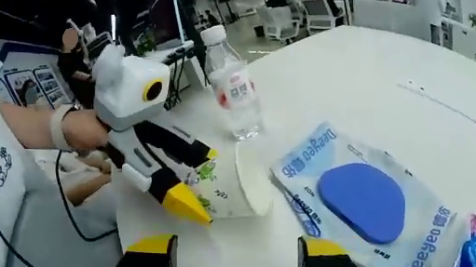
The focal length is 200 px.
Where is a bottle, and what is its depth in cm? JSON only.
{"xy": [227, 72], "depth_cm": 23.8}
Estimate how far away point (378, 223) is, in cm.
13.9
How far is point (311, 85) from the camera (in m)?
0.380
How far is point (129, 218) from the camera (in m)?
0.263
